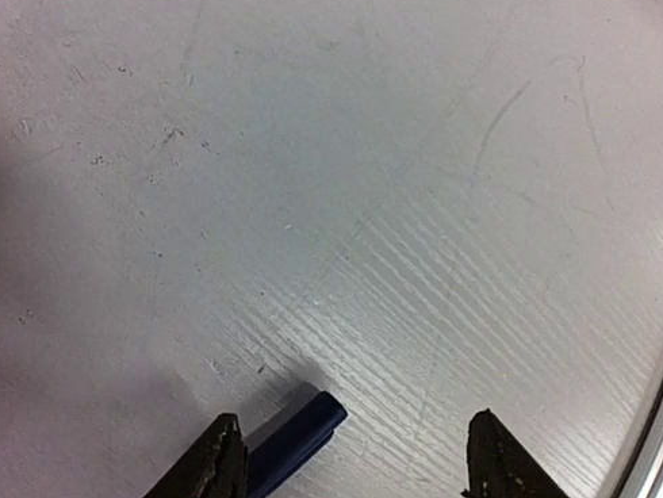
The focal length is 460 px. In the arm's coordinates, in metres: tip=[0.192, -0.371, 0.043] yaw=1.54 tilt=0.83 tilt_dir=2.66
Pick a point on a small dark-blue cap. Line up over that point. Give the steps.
Small dark-blue cap: pixel (295, 435)
Where the gripper would land: (309, 407)
Error right in the image ≈ -0.005 m
Error up in the image ≈ -0.008 m
Image right, in the arm's axes = (cos(yaw), sin(yaw)) = (cos(1.54), sin(1.54)) = (0.031, 1.000)
Image up, in the arm's axes = (-sin(yaw), cos(yaw)) = (-1.000, 0.031)
Move = error right × image right + error up × image up = -0.005 × (0.031, 1.000) + (-0.008) × (-1.000, 0.031) = (0.008, -0.005) m
Goal = tip + move = (0.192, -0.371) + (0.008, -0.005) = (0.200, -0.376) m
Length of the move = √(0.008² + (-0.005)²) = 0.009 m
Lined up already (within 0.02 m)? 0.009 < 0.02, so yes
